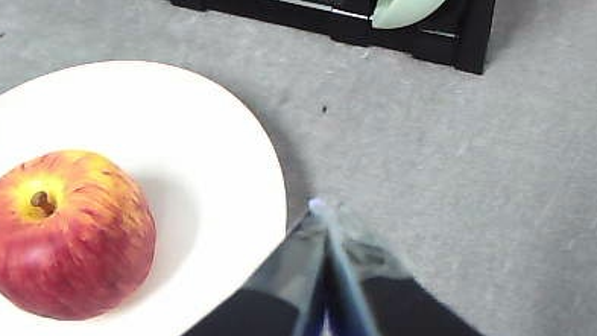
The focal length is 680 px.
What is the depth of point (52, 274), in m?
0.27
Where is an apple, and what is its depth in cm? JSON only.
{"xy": [64, 233], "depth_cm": 27.7}
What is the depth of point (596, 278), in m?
0.32
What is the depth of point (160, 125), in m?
0.38
